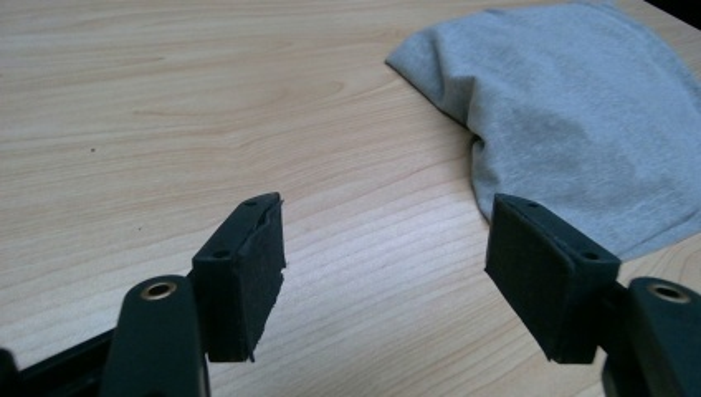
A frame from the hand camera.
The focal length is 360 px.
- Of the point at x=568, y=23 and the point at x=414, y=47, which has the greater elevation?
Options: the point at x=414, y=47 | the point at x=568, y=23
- the point at x=568, y=23
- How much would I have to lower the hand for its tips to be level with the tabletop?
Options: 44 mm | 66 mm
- 66 mm
